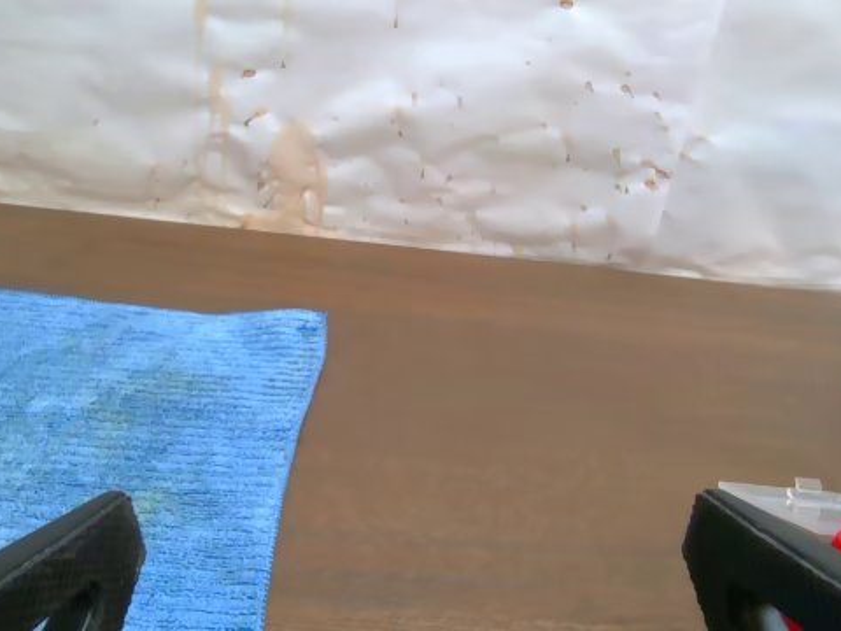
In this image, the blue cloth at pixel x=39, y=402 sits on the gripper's left.
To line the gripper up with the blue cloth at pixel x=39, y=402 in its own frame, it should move 0.23 meters to the left and 0.13 meters down.
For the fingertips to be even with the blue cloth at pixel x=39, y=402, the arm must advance 0.20 meters.
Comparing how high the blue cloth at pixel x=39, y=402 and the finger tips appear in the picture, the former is higher.
